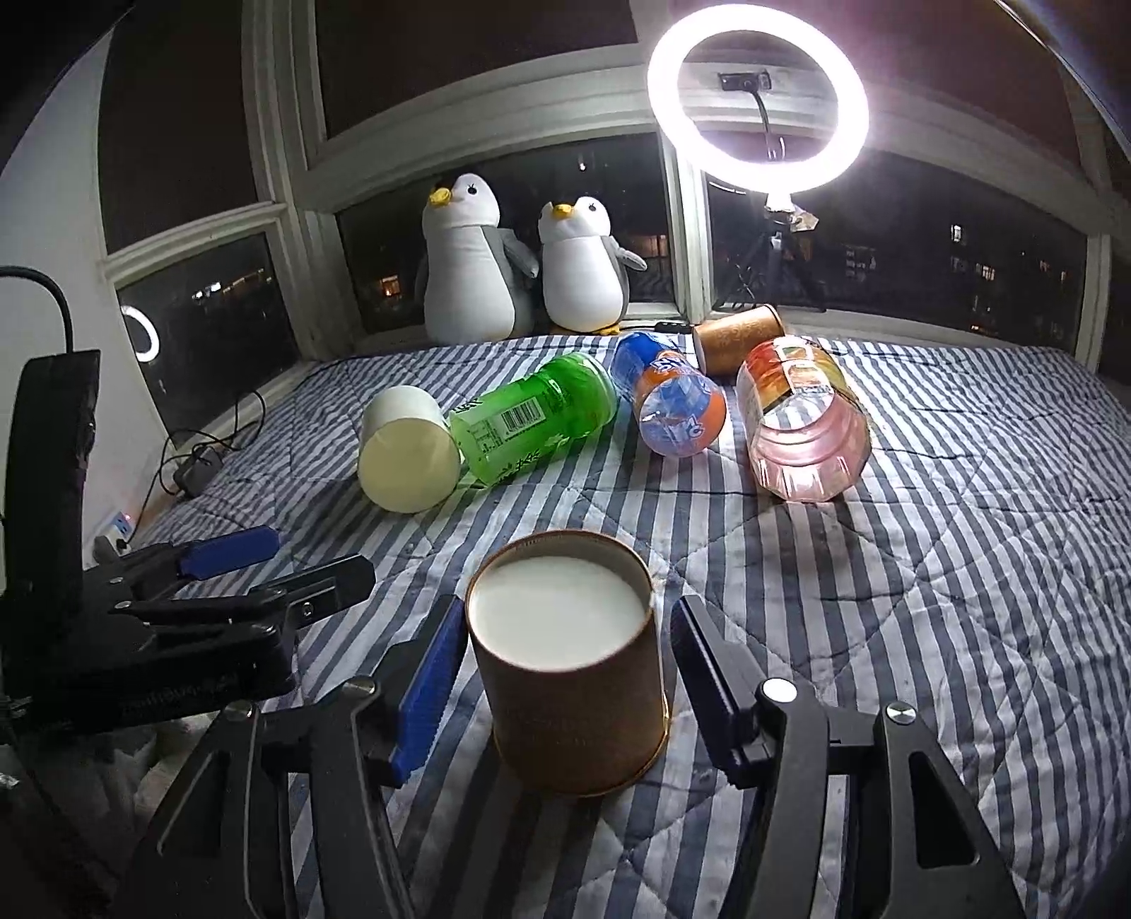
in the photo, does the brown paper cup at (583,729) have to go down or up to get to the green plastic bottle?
up
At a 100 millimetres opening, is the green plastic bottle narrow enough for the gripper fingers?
yes
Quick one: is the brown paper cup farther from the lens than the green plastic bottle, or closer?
closer
